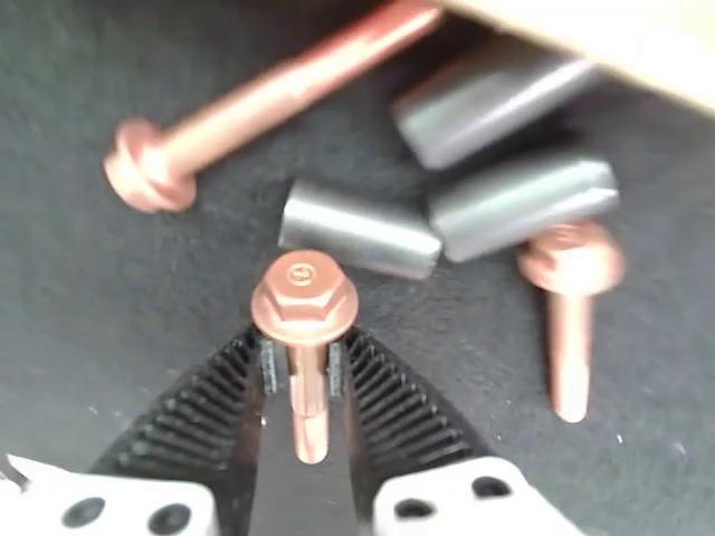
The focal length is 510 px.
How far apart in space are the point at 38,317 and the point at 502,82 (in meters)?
0.165

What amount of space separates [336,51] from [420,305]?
76 millimetres

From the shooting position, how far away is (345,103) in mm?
116

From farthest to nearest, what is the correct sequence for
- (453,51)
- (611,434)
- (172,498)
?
(611,434) → (453,51) → (172,498)

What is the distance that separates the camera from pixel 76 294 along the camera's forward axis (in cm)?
16.5

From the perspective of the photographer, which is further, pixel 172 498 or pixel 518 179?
pixel 518 179

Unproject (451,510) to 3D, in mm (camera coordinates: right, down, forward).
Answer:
(15, 35, 71)

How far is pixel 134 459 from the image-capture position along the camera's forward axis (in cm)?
8.1

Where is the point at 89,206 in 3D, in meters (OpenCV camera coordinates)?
(-0.072, -0.015, 0.142)

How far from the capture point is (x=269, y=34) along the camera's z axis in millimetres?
110

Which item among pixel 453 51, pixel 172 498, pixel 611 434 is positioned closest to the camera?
pixel 172 498

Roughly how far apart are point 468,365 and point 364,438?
0.078 metres

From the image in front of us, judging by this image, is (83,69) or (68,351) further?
(68,351)

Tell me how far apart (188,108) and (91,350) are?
105 mm

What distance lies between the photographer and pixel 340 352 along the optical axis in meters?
0.119

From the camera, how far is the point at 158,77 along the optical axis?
11.7 cm

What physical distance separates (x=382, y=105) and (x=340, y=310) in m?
0.048

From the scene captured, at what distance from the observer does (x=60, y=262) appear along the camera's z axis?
15.7 cm

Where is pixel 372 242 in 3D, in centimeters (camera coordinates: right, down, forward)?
(0.7, -0.5, 12.9)

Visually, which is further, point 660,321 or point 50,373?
point 50,373

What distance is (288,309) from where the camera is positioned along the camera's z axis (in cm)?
10.9

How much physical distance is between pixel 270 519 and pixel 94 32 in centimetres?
21.3

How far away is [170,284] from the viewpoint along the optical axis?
156 millimetres
